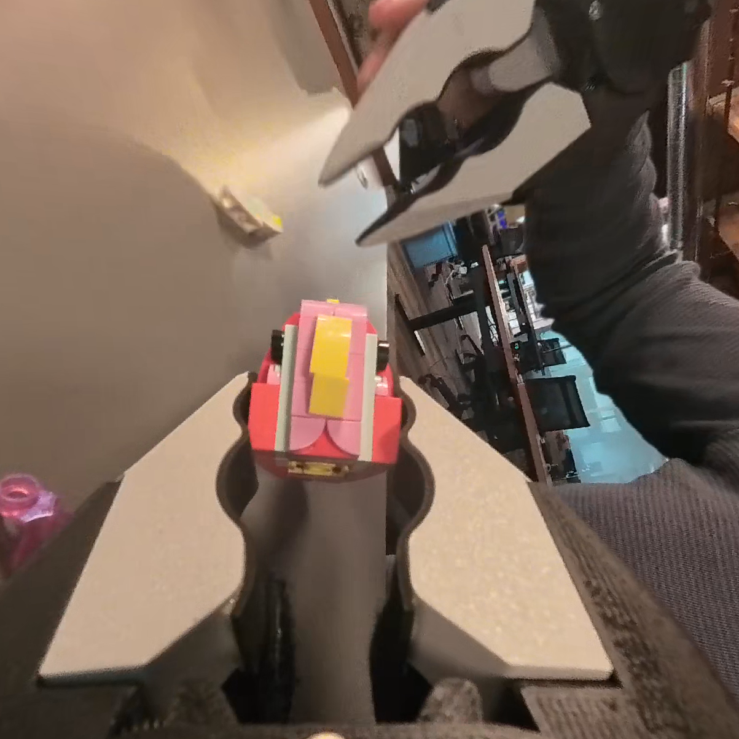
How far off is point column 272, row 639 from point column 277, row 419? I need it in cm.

Approximately 7.7 cm.

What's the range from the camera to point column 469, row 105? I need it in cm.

Approximately 25.6 cm.

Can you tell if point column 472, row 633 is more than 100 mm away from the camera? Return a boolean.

False

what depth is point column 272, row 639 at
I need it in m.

Approximately 0.139 m.

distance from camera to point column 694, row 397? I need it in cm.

Approximately 37.0 cm.

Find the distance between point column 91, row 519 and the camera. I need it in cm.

Approximately 7.8 cm.

